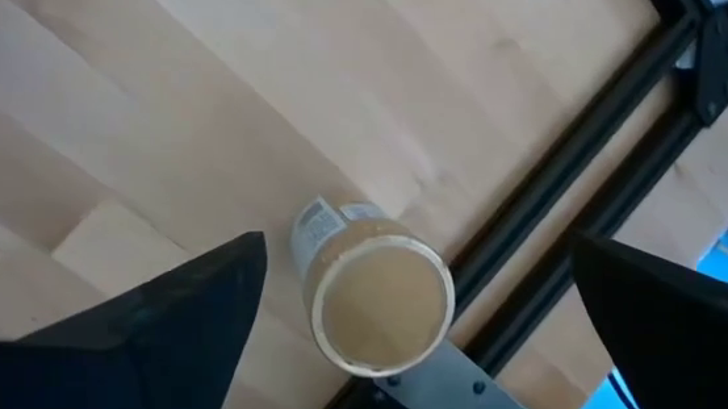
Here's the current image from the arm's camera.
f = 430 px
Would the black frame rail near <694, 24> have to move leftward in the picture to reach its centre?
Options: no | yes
yes
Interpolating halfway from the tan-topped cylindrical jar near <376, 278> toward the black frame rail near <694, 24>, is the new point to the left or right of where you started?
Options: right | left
right
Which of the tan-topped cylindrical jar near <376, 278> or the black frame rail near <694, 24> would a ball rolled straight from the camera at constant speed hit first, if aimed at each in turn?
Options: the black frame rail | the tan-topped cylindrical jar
the tan-topped cylindrical jar
